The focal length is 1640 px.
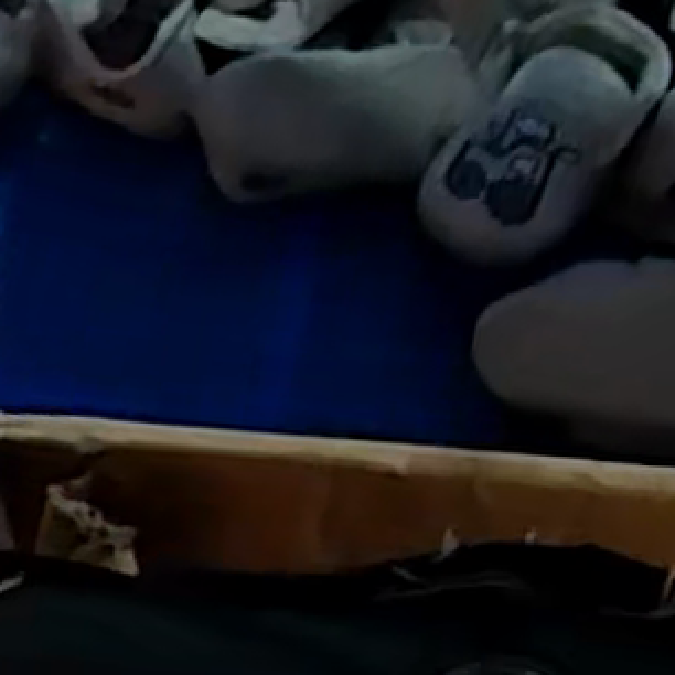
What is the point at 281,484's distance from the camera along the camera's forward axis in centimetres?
46.8

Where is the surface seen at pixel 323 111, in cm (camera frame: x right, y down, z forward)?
(-0.7, -10.4, 75.6)

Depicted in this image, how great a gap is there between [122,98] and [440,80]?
0.153 m

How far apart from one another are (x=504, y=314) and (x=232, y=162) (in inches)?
5.91

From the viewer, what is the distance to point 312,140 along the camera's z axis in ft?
2.490

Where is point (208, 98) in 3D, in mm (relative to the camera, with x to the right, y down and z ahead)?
(-61, -113, 768)

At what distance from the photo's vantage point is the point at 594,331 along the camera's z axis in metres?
0.727

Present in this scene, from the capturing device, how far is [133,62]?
2.502ft

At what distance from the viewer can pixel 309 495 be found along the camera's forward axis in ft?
1.541

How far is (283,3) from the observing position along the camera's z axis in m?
0.798

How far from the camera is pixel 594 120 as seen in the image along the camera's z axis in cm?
75.9

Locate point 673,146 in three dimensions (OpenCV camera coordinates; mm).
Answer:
(155, -89, 779)

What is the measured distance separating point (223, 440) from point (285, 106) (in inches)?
12.69

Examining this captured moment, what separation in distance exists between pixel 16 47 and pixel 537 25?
25.0 centimetres

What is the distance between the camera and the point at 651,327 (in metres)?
0.719

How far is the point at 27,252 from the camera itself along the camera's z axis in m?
0.799
